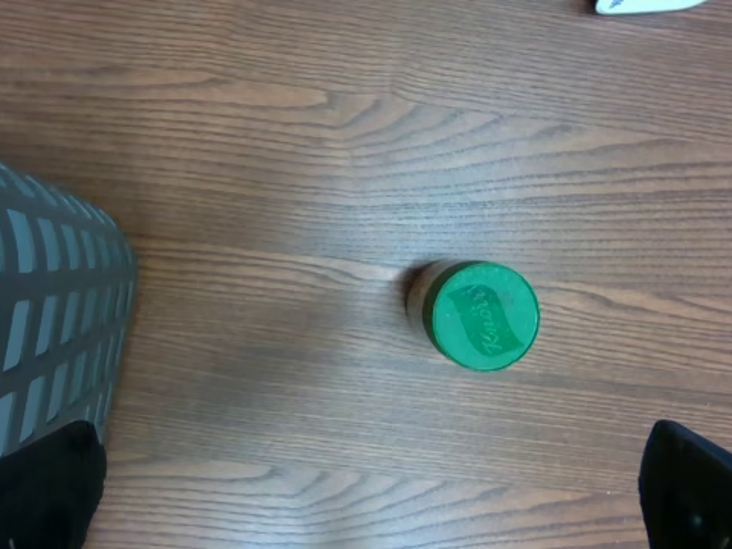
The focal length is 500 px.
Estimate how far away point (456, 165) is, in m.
0.372
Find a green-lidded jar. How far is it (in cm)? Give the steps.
Location: (473, 305)
Opposite edges: (437, 349), (515, 271)
Size in the image = sqrt((515 - 437)^2 + (349 - 271)^2) = 110 px
Physical size: about 6.5 cm
Distance from the camera = focal length * physical size / size in the image = 500 * 6.5 / 110 = 29.5 cm
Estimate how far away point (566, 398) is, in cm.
38.5
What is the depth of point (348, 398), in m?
0.376
